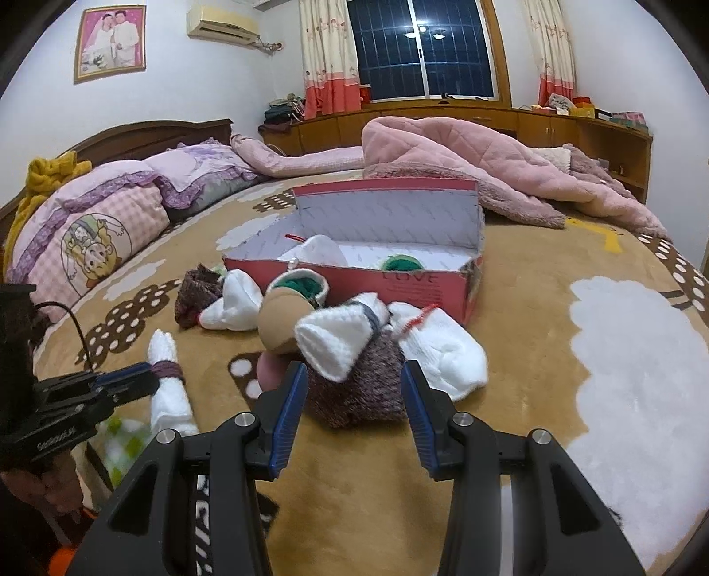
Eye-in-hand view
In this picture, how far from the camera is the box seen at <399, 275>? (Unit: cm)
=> 20.0 cm
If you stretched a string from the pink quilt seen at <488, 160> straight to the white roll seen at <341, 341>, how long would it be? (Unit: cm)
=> 49.2 cm
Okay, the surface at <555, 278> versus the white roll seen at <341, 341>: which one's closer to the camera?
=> The white roll seen at <341, 341>
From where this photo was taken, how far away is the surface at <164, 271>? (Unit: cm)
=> 49.2 cm
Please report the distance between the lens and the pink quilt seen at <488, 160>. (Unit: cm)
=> 43.4 cm
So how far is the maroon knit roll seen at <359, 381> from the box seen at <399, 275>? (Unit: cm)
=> 8.6 cm
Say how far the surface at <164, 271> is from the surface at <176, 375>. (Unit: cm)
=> 44.8 cm
